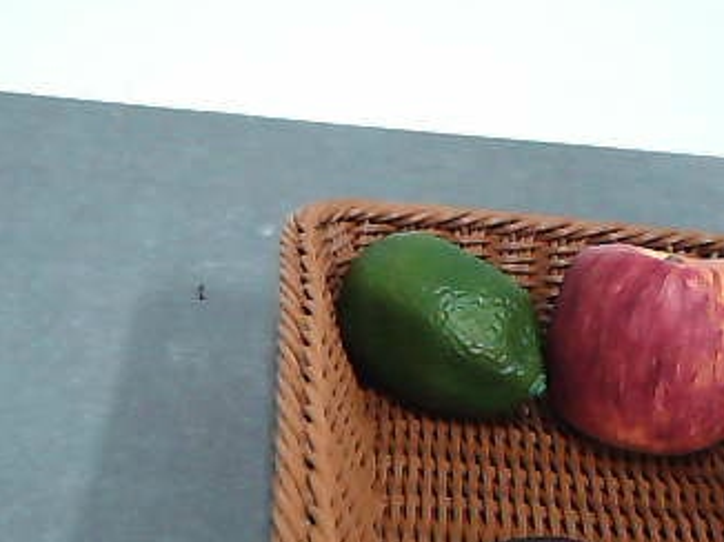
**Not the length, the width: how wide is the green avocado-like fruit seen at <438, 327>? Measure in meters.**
about 0.057 meters

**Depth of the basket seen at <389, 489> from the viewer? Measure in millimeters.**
about 333 millimeters

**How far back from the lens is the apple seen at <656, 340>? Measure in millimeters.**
about 324 millimeters

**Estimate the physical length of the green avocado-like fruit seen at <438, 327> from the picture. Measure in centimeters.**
about 8.2 centimeters

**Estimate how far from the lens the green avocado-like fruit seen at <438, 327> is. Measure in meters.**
about 0.346 meters

